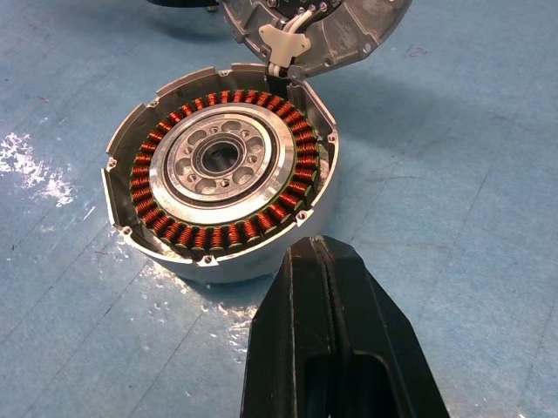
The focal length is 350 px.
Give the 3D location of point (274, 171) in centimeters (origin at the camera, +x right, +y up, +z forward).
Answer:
(-0.1, 1.4, 13.4)

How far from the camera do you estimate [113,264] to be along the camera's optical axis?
0.160 meters

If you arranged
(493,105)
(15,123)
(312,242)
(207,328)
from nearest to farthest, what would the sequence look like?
(312,242)
(207,328)
(493,105)
(15,123)

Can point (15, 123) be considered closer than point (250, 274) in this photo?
No

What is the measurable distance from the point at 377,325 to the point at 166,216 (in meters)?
0.095

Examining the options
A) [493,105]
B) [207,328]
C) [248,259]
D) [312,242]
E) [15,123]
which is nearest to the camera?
[312,242]

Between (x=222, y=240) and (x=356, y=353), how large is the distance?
76mm

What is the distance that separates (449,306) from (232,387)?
0.087 metres

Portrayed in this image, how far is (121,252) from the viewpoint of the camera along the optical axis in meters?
0.163

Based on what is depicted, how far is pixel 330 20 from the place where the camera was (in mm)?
127

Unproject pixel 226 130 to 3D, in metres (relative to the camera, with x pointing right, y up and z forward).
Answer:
(-0.022, 0.034, 0.151)

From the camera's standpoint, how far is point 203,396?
0.129 m

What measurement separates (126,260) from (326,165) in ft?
0.333

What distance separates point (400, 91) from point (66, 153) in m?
0.190

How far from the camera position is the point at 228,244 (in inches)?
4.93

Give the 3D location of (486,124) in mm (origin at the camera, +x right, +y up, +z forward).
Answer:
(100, 40, 162)

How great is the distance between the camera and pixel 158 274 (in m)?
0.154

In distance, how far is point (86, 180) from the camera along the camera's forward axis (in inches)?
7.36

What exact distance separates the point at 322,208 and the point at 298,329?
6.8 centimetres

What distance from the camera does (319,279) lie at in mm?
74

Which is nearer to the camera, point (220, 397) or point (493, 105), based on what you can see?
point (220, 397)

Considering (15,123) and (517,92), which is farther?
(15,123)

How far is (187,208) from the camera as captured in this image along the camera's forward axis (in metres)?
0.133
